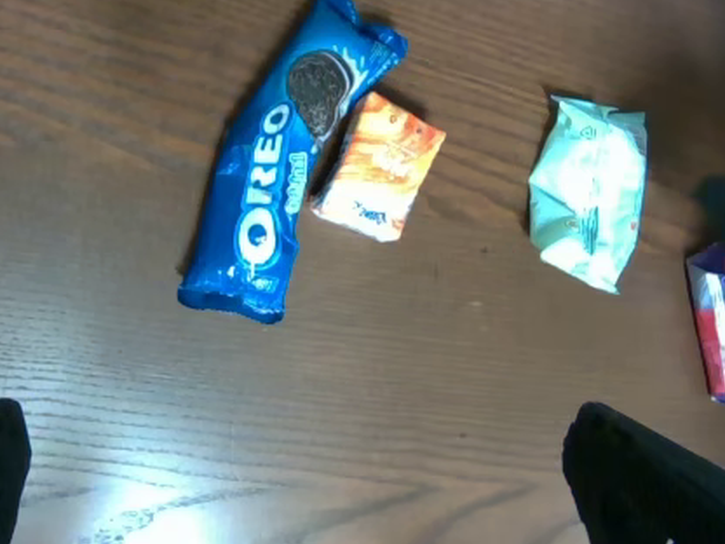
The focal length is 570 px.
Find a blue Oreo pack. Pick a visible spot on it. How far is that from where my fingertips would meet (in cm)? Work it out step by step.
Where the fingertips would meet: at (289, 433), depth: about 9.5 cm
Blue Oreo pack: at (342, 54), depth: about 30.5 cm
Forward = object depth - fingertip depth = 30.5 - 9.5 = 21.0 cm
Right of the fingertips: about 2.6 cm
Down from the fingertips: about -13.0 cm
Straight-line distance = sqrt(forward^2 + right^2 + down^2) = sqrt(21.0^2 + 2.6^2 + (-13.0)^2) = 24.8 cm
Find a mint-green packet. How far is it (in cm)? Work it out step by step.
Location: (589, 171)
Edge pixels: (569, 272), (606, 107)
Size in pixels = sqrt((606 - 569)^2 + (272 - 107)^2) = 169 px
True size: about 11.3 cm
Depth = focal length * true size / size in pixels = 570 * 11.3 / 169 = 38.1 cm
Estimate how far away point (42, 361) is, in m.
0.305
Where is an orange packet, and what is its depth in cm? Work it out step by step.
Location: (391, 143)
Edge pixels: (351, 228), (407, 111)
Size in pixels = sqrt((407 - 351)^2 + (228 - 111)^2) = 130 px
True size: about 7.2 cm
Depth = focal length * true size / size in pixels = 570 * 7.2 / 130 = 31.6 cm
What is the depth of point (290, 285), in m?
0.342
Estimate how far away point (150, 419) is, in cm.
32.5
